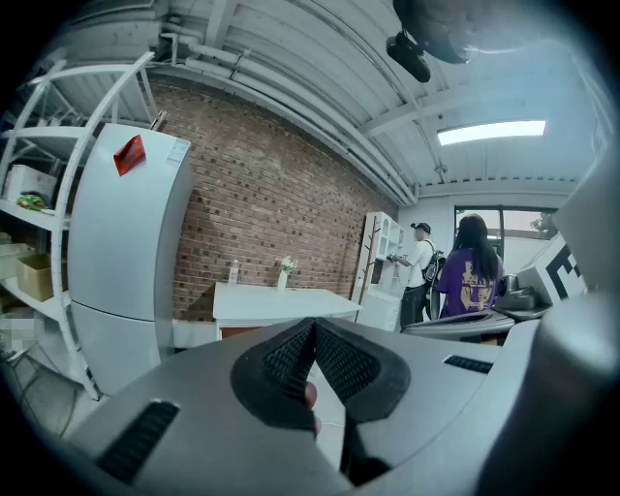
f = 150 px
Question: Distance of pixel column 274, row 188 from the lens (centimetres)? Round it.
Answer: 132 centimetres.

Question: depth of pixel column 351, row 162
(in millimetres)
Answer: 1909 millimetres.

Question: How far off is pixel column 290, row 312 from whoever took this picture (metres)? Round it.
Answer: 0.88 metres.

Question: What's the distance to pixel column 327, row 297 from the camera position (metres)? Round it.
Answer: 1.38 metres.

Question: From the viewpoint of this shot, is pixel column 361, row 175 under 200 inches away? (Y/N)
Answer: Y.

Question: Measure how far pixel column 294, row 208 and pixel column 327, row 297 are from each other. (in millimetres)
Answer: 954 millimetres.

